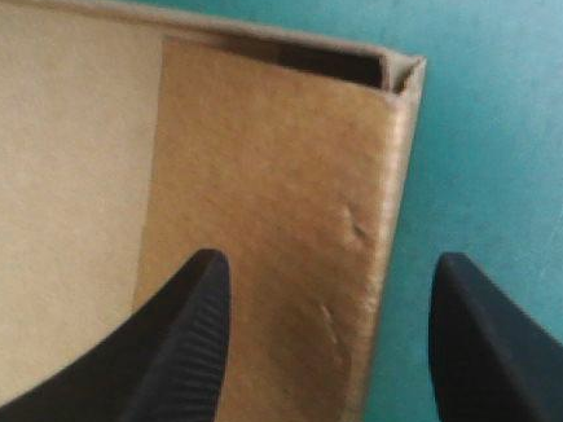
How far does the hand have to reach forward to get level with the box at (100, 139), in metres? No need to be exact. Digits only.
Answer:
0.11
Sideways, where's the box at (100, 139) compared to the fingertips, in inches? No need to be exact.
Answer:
left: 3
